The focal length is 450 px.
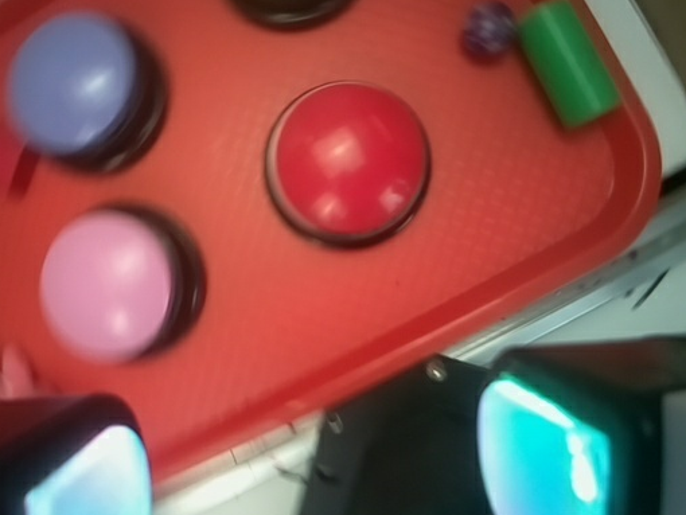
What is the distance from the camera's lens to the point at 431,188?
248 mm

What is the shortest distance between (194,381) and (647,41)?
1.089 feet

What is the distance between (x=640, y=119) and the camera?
23.4cm

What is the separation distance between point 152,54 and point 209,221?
99 mm

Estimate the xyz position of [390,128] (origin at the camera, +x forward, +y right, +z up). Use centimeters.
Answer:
(21.3, 2.3, 6.1)

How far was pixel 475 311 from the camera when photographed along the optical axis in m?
0.237

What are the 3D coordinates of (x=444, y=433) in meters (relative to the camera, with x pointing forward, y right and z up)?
(0.217, 0.050, -0.086)

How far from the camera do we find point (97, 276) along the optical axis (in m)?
0.213

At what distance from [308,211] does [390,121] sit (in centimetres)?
5.8

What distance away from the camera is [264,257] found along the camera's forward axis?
9.75 inches

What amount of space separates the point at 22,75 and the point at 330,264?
19.3 cm

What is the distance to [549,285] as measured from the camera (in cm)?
23.8

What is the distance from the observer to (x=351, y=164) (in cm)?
21.2

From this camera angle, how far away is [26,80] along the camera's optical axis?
0.699 ft

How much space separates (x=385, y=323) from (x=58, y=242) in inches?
7.01

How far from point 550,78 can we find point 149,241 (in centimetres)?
22.1

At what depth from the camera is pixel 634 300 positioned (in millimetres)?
255

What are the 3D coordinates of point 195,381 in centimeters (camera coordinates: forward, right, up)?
(24.8, -8.4, -7.1)
